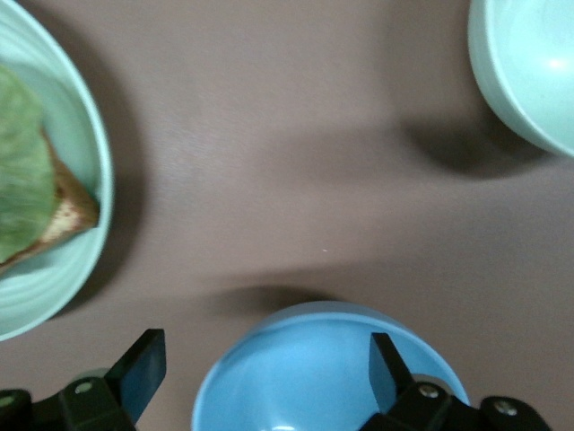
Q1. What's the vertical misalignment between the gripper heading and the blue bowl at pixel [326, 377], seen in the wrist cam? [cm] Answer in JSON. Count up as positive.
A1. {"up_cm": -3.3}

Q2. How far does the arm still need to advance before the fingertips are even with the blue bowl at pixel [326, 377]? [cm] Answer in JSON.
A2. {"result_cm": 3.5}

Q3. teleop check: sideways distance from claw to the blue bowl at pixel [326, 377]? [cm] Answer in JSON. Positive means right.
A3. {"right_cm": 3.2}

